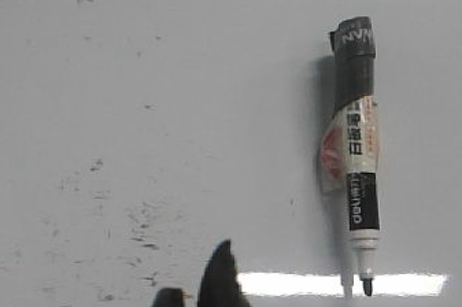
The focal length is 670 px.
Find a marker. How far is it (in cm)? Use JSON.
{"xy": [355, 119], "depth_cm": 33.0}
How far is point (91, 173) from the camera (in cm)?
34.4
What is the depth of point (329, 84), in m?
0.360
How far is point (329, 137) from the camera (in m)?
0.344
